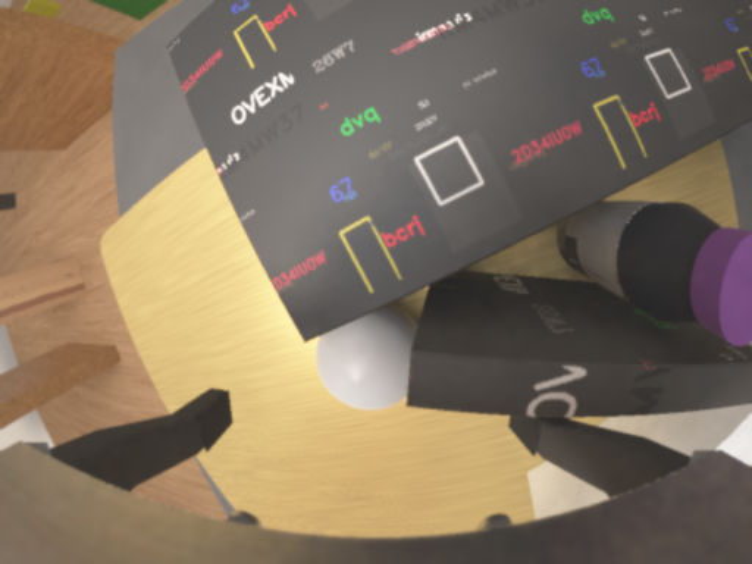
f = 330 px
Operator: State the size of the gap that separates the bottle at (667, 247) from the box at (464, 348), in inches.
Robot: Approximately 0.2 in
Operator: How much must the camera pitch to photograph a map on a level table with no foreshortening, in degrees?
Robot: Approximately 18°
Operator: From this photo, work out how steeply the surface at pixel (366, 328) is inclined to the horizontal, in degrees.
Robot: Approximately 52°
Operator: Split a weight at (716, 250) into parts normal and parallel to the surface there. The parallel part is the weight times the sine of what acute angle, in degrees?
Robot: Approximately 90°
